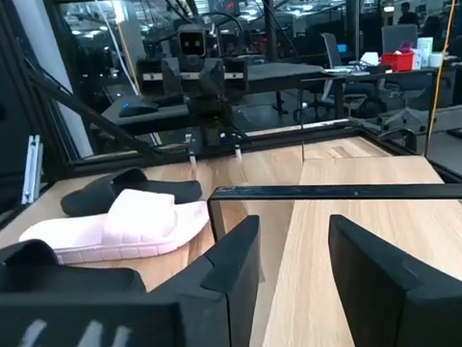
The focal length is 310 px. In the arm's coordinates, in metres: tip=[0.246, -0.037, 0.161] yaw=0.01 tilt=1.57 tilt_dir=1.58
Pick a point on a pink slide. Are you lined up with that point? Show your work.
Pink slide: at (148, 226)
Where the gripper would land if lowered straight down: below the image
Gap right in the image ≈ -0.174 m
Gap up in the image ≈ 0.251 m
Image right, in the arm's axes = (cos(yaw), sin(yaw)) = (cos(0.01), sin(0.01)) = (1.000, 0.010)
Image up, in the arm's axes = (-sin(yaw), cos(yaw)) = (-0.010, 1.000)
Move = gap right × image right + gap up × image up = -0.174 × (1.000, 0.010) + 0.251 × (-0.010, 1.000) = (-0.177, 0.249) m
Goal = tip + move = (0.246, -0.037) + (-0.177, 0.249) = (0.069, 0.212) m
Length of the move = √((-0.177)² + 0.249²) = 0.305 m
Lined up (within 0.02 m)? 0.305 ≥ 0.02, so no
